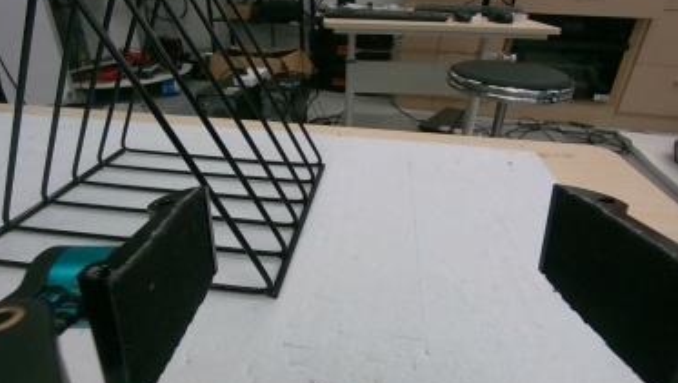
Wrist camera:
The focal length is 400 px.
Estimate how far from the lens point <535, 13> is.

About 213 centimetres

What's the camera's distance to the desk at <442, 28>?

About 130 centimetres

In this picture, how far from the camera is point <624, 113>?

About 228 centimetres

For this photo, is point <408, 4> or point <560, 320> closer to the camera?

Point <560, 320>

